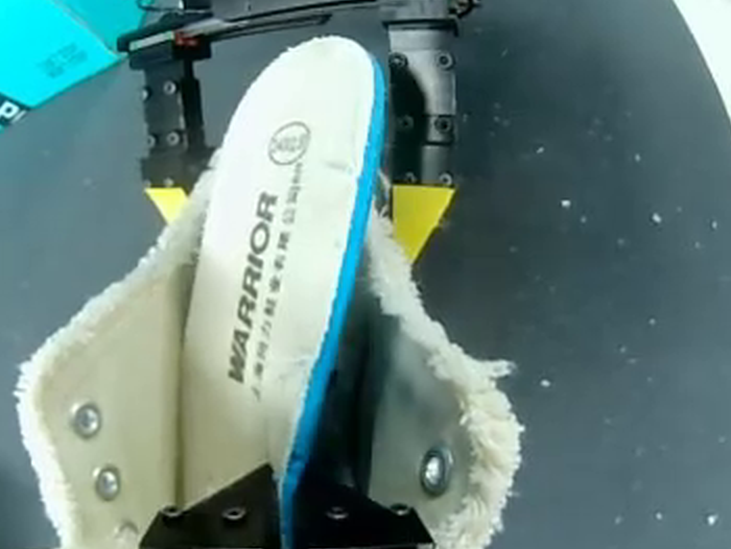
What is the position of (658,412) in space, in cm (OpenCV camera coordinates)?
(12.0, 5.0, 14.1)

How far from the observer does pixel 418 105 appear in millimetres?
131

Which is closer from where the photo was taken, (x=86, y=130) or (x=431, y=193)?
(x=431, y=193)

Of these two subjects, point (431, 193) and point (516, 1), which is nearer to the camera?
point (431, 193)

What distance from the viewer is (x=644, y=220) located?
0.531 feet

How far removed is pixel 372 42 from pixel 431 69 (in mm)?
111

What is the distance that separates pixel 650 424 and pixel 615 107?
14.0 cm

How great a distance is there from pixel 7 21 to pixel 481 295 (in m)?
0.35

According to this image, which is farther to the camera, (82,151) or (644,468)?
(82,151)

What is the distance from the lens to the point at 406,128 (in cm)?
13.4

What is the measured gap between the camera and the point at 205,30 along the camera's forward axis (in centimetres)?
13.9

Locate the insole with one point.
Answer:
(272, 239)

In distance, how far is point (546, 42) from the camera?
0.19 m

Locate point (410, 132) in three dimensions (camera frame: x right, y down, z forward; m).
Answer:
(0.015, -0.044, 0.134)

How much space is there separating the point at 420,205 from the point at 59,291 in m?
0.22

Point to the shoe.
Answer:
(126, 508)

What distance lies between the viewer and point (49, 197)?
0.25 metres

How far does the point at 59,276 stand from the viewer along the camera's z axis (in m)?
0.23

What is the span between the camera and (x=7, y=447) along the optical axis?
205 millimetres
